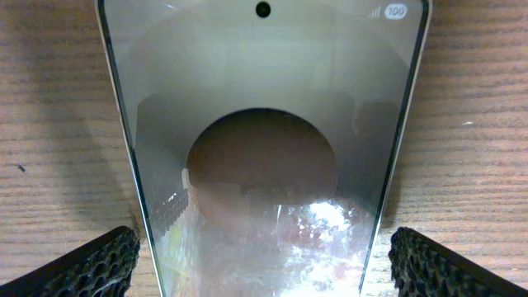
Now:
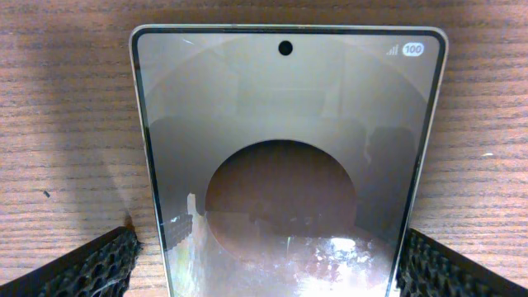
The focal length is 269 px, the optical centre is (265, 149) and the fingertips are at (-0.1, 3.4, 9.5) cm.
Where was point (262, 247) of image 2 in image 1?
[245, 218]
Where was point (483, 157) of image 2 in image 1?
[463, 126]
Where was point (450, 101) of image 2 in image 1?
[433, 68]
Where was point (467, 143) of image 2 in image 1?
[448, 112]
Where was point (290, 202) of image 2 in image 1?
[273, 172]
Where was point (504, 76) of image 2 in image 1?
[487, 42]
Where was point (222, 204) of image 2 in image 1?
[203, 175]
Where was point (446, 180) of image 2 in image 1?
[427, 149]
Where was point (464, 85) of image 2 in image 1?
[448, 51]
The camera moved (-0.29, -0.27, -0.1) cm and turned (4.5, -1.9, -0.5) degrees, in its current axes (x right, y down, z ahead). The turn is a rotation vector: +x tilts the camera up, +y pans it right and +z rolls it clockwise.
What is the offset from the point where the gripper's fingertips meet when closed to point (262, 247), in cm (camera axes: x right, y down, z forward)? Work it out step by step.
In image 1: (245, 218)
Lens distortion: small
Corrected for the turn = (245, 218) rotated by (-4.5, 1.9, 0.5) degrees = (253, 241)
Shift in x = 253 - 262 = -9 px, too small to triangulate
Estimated depth ≈ 9.0 cm
Right of the camera = (x - centre x) · depth / focal length = (262 - 265) · 9.0 / 269 = -0.1 cm
Down from the camera = (y - centre y) · depth / focal length = (247 - 149) · 9.0 / 269 = 3.3 cm
From the fingertips = (right, down, depth) - fingertips = (-0.1, 3.3, 9.0) - (-0.1, 3.4, 9.5) = (0.0, -0.1, -0.5) cm
Would closing now pinch that exact spot? yes
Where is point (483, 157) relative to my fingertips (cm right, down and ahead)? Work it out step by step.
In image 1: (463, 126)
Lens distortion: small
Corrected for the turn = (463, 126) rotated by (-4.5, 1.9, 0.5) degrees = (476, 149)
Shift in y = 149 - 157 = -8 px, too small to triangulate
Estimated depth ≈ 8.4 cm
Right of the camera = (x - centre x) · depth / focal length = (483 - 265) · 8.4 / 269 = 6.8 cm
Down from the camera = (y - centre y) · depth / focal length = (157 - 149) · 8.4 / 269 = 0.2 cm
From the fingertips = (right, down, depth) - fingertips = (6.8, 0.2, 8.4) - (-0.1, 3.4, 9.5) = (6.9, -3.2, -1.1) cm
Would closing now pinch that exact spot? no
